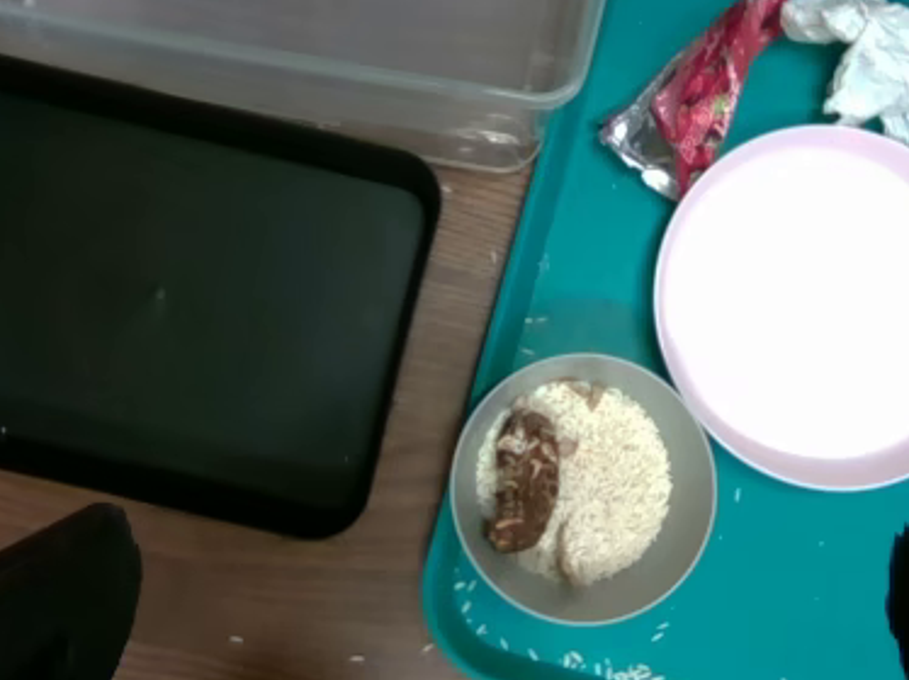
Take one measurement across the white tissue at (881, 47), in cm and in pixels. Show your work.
Physical size ≈ 6.4 cm
Endpoints: (845, 122), (903, 5)
Size in pixels = √((903 − 845)² + (122 − 5)²) = 131 px
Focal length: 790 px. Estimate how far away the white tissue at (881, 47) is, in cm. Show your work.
Depth = focal length × physical size ÷ size in pixels = 790 × 6.4 ÷ 131 = 38.6 cm
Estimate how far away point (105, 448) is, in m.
0.39
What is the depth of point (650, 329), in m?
0.41
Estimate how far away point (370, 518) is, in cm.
39.0
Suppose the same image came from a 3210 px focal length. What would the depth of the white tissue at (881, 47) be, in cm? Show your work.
Depth = focal length × physical size ÷ size in pixels = 3210 × 6.4 ÷ 131 = 156.8 cm
